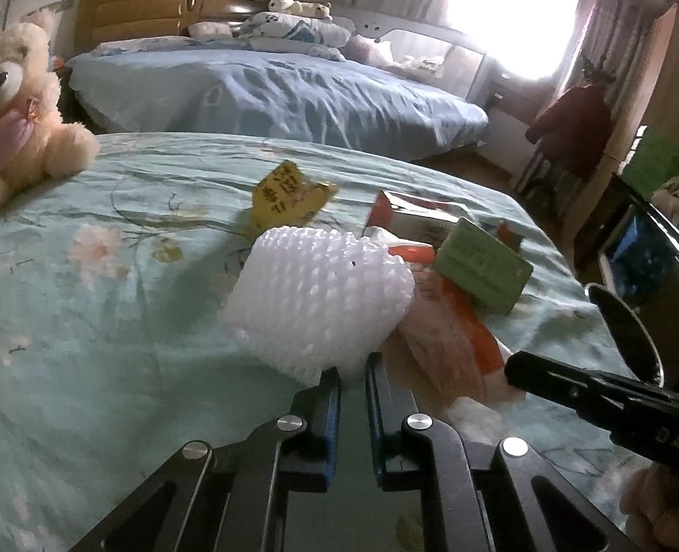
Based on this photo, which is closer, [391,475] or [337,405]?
[391,475]

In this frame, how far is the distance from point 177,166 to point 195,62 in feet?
1.158

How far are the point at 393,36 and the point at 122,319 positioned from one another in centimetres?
229.7

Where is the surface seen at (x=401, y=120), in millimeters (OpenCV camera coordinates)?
(153, -399, 711)

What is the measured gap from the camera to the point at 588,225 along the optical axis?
4.041ft

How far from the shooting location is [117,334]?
136 millimetres

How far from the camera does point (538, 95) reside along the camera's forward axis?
1782mm

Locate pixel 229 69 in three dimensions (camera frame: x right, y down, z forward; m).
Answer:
(-0.192, -0.355, 0.424)

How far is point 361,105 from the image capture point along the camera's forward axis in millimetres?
583

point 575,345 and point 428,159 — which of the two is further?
point 428,159

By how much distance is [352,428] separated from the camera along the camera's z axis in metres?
0.136

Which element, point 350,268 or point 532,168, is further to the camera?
point 532,168

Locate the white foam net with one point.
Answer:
(318, 302)

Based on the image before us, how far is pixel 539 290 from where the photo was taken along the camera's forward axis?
265mm

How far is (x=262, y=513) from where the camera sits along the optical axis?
0.150 ft

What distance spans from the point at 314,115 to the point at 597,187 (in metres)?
1.872

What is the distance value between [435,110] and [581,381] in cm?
105.9

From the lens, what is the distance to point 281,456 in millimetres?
67
